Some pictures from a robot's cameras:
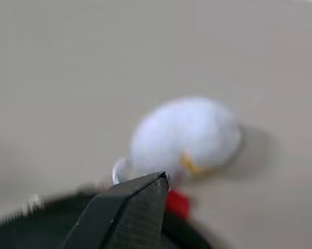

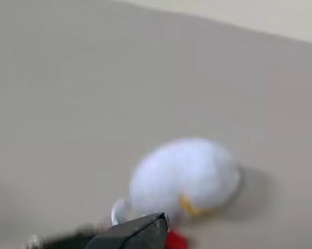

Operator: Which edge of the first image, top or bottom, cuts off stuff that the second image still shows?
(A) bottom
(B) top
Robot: B
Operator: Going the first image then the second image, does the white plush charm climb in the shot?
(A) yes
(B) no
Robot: B
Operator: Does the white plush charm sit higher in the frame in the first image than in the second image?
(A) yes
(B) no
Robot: A
